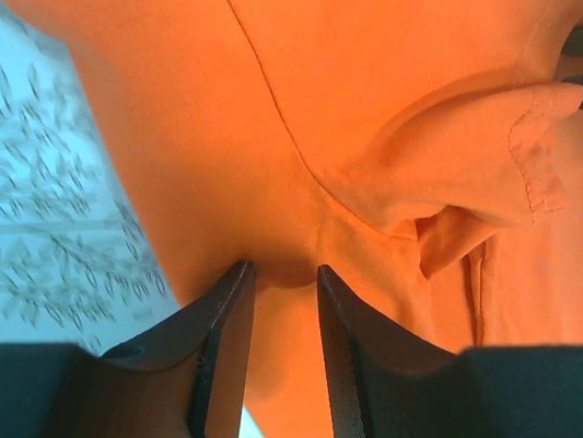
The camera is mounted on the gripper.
Q1. Could you check if the spot at <150, 83> is closer to the camera than 0.05 m?
A1. nope

Q2. Distance from the spot at <31, 161> to the spot at <414, 413>? Measure in meters.
A2. roughly 0.11 m

Q3. How far off is the spot at <371, 332> from whoever took this picture? Measure in meters.
A3. roughly 0.09 m

